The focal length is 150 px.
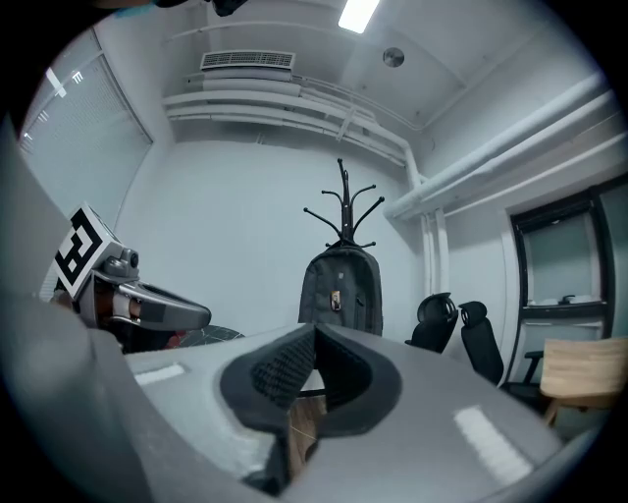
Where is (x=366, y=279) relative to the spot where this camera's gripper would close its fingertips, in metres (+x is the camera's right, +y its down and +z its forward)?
(0.183, 0.048, 0.383)

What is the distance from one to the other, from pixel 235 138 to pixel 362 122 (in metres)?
1.410

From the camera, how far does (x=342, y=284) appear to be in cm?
54.2

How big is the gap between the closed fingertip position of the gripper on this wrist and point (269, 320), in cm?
124.7

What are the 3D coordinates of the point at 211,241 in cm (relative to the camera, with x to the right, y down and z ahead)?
(-91.3, -8.0, 114.8)

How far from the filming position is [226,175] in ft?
4.158

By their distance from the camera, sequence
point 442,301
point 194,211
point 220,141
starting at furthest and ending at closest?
point 220,141, point 194,211, point 442,301

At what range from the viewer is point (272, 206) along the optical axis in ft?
4.369

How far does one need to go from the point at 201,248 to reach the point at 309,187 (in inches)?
46.65

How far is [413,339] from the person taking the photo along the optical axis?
634 millimetres

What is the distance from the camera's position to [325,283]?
56.8 centimetres

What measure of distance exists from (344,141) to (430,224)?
4.867 feet

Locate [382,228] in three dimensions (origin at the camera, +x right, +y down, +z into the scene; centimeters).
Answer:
(76.5, -25.0, 159.7)

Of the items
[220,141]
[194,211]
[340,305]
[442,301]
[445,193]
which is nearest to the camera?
[340,305]

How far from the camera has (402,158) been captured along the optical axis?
4.973 ft

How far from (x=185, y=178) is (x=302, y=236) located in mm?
1387

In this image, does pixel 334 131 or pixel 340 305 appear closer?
pixel 340 305

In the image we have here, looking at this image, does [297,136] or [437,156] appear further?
[297,136]

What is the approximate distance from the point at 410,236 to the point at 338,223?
1.019 metres

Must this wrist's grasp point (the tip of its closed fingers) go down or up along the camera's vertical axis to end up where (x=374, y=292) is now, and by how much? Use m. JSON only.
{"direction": "down", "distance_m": 0.083}

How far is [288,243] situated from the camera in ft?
4.308

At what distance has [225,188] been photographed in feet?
4.092

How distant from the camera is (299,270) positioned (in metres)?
1.295

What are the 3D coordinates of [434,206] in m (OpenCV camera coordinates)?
(1.208, -0.442, 1.236)

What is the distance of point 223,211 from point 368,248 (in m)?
1.472

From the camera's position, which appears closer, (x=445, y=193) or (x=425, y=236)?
(x=445, y=193)

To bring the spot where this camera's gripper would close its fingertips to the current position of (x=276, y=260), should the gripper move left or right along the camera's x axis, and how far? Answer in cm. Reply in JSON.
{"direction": "left", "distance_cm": 33.2}
